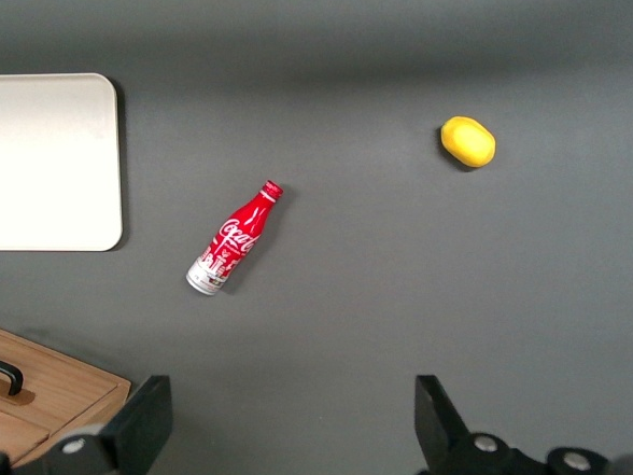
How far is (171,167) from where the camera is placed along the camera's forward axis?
62.8 centimetres

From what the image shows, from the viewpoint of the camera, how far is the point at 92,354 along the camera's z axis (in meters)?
0.66

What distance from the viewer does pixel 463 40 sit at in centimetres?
59.0

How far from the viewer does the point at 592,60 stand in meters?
0.58

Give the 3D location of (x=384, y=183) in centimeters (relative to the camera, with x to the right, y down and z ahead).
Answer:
(10.1, -7.9, 61.3)

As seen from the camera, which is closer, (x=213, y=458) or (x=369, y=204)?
(x=369, y=204)

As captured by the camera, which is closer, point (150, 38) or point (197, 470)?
point (150, 38)

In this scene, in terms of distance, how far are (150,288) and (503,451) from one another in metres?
0.63

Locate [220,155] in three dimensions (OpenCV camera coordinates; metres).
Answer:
(-0.145, -0.123, 0.623)

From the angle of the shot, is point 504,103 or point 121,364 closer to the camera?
point 504,103

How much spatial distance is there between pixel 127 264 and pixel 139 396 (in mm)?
574

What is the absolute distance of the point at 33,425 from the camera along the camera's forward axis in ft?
1.65

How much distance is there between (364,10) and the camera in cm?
59.4

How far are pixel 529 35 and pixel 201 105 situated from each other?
481mm

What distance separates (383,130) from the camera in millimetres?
606

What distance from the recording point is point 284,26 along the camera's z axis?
23.70 inches

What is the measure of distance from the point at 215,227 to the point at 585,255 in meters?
0.55
